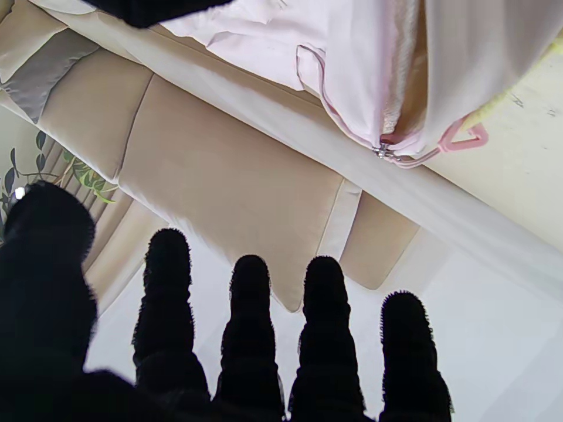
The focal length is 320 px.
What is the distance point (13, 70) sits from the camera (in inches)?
25.23

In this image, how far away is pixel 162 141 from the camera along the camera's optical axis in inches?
21.41

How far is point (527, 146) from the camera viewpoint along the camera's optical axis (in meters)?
0.280

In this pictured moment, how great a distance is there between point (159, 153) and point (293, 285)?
1.041 ft

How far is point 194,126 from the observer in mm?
540

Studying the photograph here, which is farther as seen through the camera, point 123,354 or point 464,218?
point 123,354

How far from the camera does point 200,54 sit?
529mm

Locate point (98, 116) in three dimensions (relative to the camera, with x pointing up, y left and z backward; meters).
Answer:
(0.171, 0.334, -0.565)

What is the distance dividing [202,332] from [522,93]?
20.34 inches

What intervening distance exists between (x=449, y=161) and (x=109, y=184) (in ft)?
1.850

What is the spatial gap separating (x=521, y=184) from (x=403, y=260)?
17.4 centimetres

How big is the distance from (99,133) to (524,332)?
2.395ft

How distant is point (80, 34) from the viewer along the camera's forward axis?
0.636 metres

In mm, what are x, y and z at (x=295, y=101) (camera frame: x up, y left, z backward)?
(168, -20, -500)

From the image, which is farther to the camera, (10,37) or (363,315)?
(10,37)

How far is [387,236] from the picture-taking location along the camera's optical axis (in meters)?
0.473

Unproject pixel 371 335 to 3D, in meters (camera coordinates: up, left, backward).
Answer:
(-0.184, -0.132, -0.476)

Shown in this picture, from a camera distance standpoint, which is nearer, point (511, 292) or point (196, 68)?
point (511, 292)

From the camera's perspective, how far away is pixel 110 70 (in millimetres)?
581

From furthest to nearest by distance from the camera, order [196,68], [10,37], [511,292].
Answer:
1. [10,37]
2. [196,68]
3. [511,292]

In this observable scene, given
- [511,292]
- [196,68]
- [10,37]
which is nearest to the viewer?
[511,292]

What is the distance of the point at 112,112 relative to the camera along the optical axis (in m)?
0.561

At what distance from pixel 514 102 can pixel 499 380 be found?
38.5 centimetres
